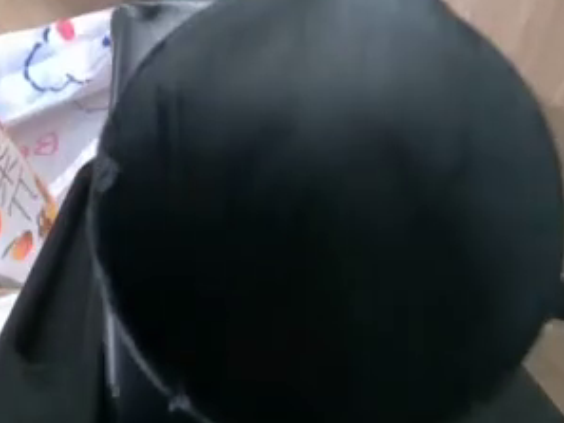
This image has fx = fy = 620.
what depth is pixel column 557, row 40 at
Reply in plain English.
The z-distance from the camera to pixel column 557, row 40 is 0.345 metres.

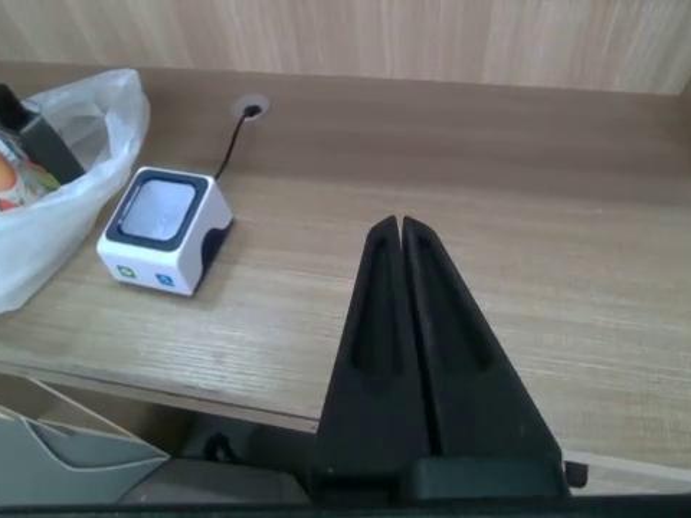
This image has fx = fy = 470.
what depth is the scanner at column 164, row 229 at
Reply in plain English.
The z-distance from the camera to the scanner at column 164, row 229 is 0.453 metres.

